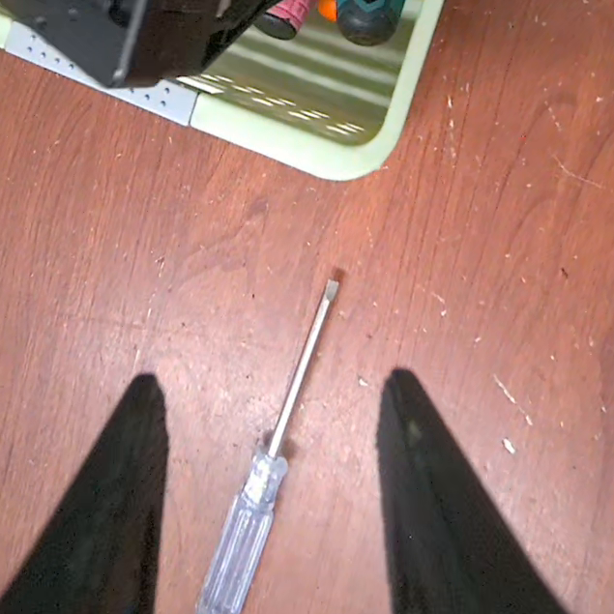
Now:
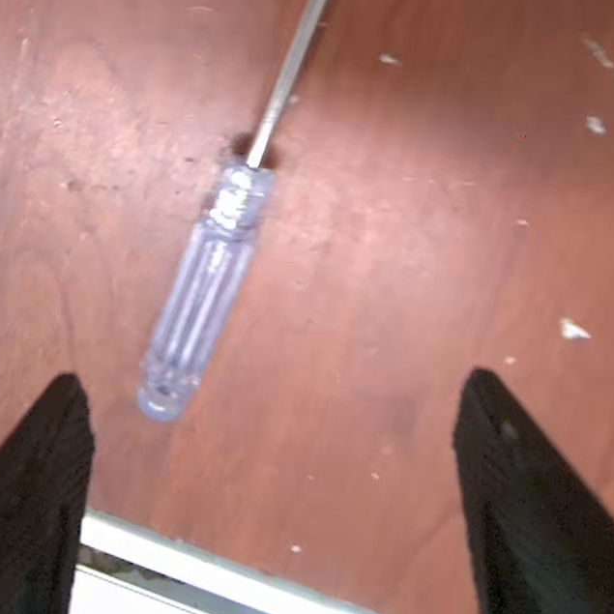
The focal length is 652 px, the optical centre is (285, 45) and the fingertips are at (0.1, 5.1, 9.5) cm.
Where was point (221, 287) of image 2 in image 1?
[249, 550]
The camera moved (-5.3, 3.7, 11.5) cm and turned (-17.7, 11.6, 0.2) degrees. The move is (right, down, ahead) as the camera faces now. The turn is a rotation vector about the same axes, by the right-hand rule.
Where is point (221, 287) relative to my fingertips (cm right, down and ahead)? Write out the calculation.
In image 1: (249, 550)
Lens distortion: small
Without the rotation = (249, 550) rotated by (17.7, -11.6, -0.2) degrees = (131, 292)
Parallax in x = 131 - 221 = -90 px
Pixels from centre = 131 - 285 = -154 px
Depth = (focal length × move right - pixels from centre × move ahead) / parallax = (652 × (-5.3) - (-154) × 11.5) / (-90) = (-3455.6 - (-1771)) / (-90) = -1684.6 / (-90) = 18.7 cm
Right of the camera ≈ -1.9 cm
Down from the camera ≈ 6.5 cm
Offset = (right, down, depth) - fingertips = (-1.9, 6.5, 18.7) - (0.1, 5.1, 9.5) = (-2.0, 1.4, 9.2) cm
If I closed now, would that point be between the fingertips? no
